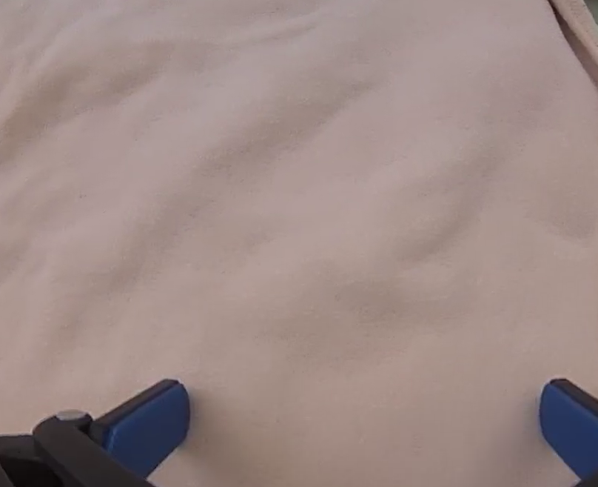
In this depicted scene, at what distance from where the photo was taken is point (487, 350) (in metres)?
0.15

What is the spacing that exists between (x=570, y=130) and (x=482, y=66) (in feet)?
0.14

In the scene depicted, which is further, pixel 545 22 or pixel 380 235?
pixel 545 22

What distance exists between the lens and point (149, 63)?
215 millimetres

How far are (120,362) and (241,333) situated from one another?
40 mm

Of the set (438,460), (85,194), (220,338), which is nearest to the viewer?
(438,460)

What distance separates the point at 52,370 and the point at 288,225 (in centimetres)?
9.1

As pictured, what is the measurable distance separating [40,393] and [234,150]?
0.347ft

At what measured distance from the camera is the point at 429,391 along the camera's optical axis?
14.9 cm

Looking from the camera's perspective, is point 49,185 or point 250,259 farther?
point 49,185

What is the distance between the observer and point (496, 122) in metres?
0.18

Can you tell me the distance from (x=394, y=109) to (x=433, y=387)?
0.10 metres

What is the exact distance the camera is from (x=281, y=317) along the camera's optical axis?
0.16m

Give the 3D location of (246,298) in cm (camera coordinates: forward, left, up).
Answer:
(16.6, 1.6, -1.6)

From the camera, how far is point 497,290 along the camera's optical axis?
0.526 feet

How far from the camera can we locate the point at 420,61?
0.20m

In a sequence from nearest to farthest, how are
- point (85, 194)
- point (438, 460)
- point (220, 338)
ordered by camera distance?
point (438, 460) → point (220, 338) → point (85, 194)

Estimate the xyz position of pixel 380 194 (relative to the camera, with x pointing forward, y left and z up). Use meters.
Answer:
(0.176, -0.026, 0.016)

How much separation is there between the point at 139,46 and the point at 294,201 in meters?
0.11

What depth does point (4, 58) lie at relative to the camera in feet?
0.75

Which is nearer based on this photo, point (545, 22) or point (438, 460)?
point (438, 460)

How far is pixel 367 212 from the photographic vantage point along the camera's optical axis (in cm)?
17.4

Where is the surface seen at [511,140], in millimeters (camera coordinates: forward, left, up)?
(183, -75, 37)
